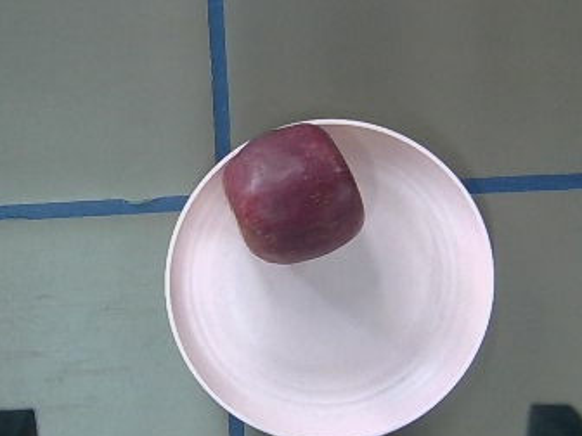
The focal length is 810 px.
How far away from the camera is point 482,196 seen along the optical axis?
1.708ft

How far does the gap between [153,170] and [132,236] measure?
4.3cm

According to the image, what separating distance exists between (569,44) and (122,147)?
11.13 inches

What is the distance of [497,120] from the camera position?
51.7cm

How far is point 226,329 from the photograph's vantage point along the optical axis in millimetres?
505

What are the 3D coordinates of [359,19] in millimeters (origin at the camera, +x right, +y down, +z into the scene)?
(41, -121, 503)

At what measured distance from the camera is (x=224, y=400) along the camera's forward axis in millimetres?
492

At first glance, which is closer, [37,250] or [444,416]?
[37,250]

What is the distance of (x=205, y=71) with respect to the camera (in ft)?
1.635

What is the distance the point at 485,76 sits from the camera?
51.4 centimetres

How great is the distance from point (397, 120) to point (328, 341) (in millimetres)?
145

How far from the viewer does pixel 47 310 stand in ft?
1.651

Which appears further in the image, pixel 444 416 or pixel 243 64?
pixel 444 416

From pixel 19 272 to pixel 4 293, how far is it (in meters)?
0.017

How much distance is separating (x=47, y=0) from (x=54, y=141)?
85 millimetres

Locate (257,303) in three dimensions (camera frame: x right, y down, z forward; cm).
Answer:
(-2.1, 5.4, 50.8)

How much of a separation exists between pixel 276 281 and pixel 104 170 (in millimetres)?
128

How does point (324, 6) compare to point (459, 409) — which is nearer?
point (324, 6)

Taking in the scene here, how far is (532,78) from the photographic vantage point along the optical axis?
1.694 ft

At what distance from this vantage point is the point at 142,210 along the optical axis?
502mm

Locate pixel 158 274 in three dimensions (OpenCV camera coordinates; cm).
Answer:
(-8.4, 3.6, 50.8)
